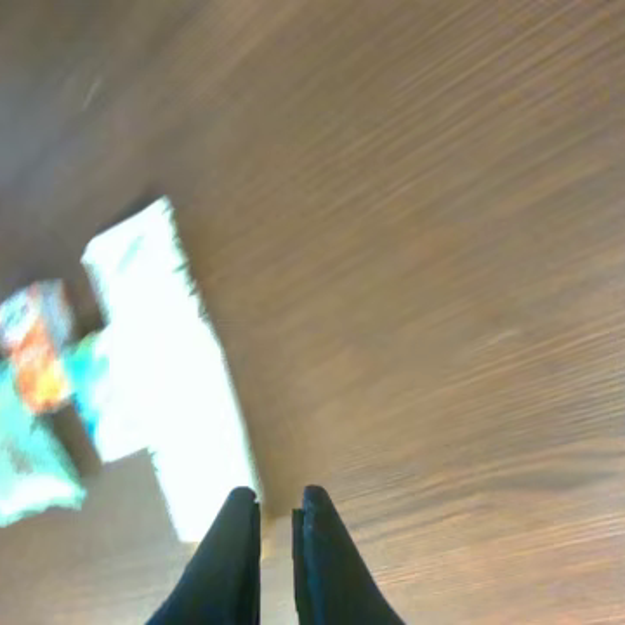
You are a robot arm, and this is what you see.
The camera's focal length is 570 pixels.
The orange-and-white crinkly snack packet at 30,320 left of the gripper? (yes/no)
yes
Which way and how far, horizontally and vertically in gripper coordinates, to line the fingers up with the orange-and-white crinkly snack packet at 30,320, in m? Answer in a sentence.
Aligning the claw with the orange-and-white crinkly snack packet at 30,320 in the end effector's frame takes 0.164 m to the left and 0.092 m down.
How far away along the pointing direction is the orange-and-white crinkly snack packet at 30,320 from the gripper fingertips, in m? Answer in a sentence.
Projected onto the approach axis, the distance from the fingertips to the orange-and-white crinkly snack packet at 30,320 comes to 0.269 m.
